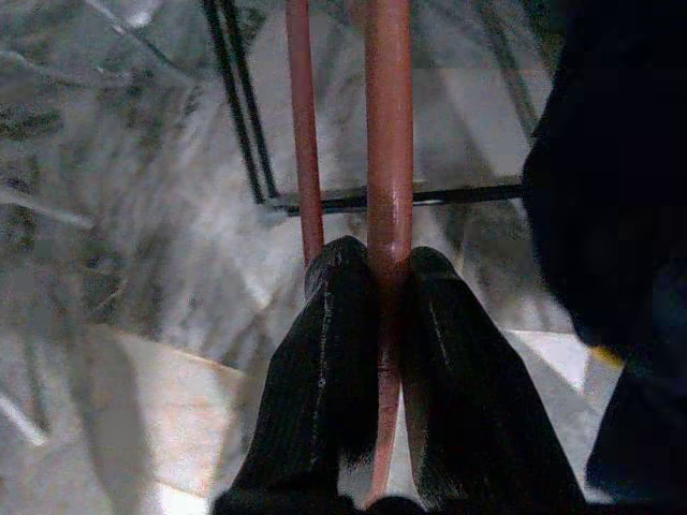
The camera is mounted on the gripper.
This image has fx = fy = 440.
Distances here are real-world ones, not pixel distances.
The point at x=204, y=384 and the point at x=408, y=204 are 756 millimeters apart.
The point at x=406, y=176 sits 80 millimeters from the camera.
The depth offset of the point at x=210, y=127 relative to the point at x=204, y=384 is 179 millimeters.
The range from the camera to the point at x=408, y=204 is 81 millimeters.
Looking through the camera, the point at x=531, y=339 is about 745 millimeters away.
The distance from the camera to the point at x=75, y=401 comes out to 761 millimeters.
Looking through the camera, the point at x=86, y=440 is about 737 millimeters away.
Between the point at x=531, y=339 and the point at x=86, y=440, the distance is 779 millimeters.
